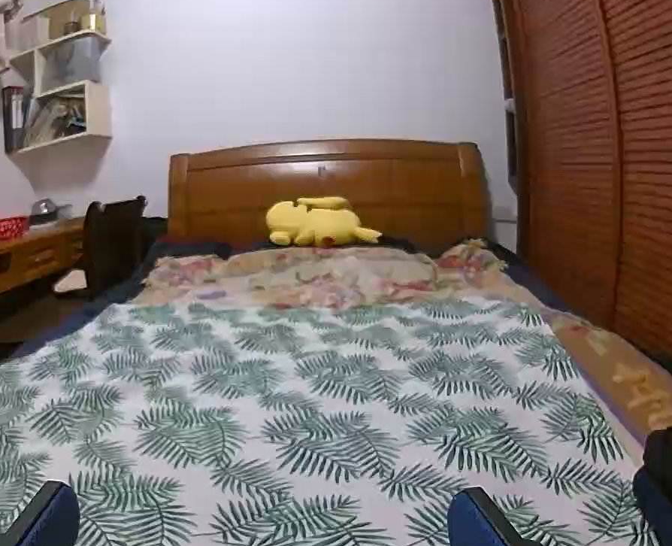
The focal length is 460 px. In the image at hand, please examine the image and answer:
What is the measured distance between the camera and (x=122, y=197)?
2.192 metres

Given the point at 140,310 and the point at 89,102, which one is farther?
the point at 89,102

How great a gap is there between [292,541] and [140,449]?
27.2cm

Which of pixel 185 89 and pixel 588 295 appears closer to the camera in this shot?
pixel 588 295

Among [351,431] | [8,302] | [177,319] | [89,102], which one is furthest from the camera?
[89,102]

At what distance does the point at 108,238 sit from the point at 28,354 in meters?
0.706

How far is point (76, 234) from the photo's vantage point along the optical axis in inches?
78.07

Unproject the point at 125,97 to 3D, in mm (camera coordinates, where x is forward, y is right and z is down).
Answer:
(2087, -1024, -945)

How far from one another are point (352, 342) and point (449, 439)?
39.3 cm

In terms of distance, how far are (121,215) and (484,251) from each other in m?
1.391

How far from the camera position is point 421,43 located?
6.604 feet

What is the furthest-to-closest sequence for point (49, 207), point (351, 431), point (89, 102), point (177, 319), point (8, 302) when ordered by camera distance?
point (49, 207) > point (89, 102) > point (8, 302) > point (177, 319) > point (351, 431)

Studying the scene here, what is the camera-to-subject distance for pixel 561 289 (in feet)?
4.650

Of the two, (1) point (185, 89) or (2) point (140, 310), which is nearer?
(2) point (140, 310)

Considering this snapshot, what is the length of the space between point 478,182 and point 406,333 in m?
1.307

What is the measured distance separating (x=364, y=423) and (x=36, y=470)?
460mm

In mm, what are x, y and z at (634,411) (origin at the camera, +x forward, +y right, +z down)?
(549, 440, 171)

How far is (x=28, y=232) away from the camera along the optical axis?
182.7cm

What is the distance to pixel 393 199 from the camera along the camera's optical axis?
79.88 inches

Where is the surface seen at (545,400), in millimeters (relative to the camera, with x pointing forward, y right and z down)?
(638, 326, 178)

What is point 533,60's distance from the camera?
1.514 meters

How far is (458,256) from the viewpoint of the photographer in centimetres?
180.2

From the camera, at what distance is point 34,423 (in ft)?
1.917
